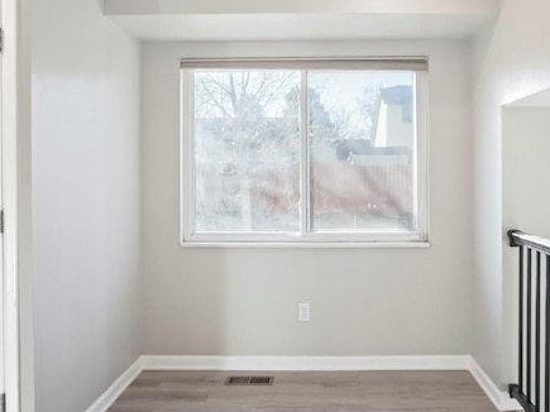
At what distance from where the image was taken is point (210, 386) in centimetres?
336

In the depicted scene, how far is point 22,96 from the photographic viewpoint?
222 cm

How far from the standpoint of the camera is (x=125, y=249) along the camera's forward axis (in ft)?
11.0

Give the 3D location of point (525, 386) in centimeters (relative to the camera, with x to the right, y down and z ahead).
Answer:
(132, 94, 271)

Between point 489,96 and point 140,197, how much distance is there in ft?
7.75

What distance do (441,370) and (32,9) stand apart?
318 cm

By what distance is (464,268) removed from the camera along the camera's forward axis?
11.5ft

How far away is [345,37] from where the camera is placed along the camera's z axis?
334cm

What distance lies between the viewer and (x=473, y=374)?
3.40 metres

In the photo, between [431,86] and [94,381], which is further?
[431,86]

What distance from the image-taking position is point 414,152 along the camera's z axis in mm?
3534

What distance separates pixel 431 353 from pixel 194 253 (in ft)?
5.79

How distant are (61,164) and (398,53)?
2249 millimetres

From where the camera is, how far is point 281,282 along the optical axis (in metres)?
3.59

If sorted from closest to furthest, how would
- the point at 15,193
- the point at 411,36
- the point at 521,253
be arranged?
the point at 15,193, the point at 521,253, the point at 411,36

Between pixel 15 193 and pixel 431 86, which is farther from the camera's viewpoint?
pixel 431 86

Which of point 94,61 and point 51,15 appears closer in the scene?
point 51,15

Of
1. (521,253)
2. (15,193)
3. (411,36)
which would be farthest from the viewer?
(411,36)

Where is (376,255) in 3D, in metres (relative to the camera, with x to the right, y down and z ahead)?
(0.70, 0.34, 3.54)

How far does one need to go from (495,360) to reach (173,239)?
217cm

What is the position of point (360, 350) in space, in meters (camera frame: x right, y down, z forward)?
(0.59, 0.99, 3.58)

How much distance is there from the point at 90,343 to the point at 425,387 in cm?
200

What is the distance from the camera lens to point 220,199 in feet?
12.1
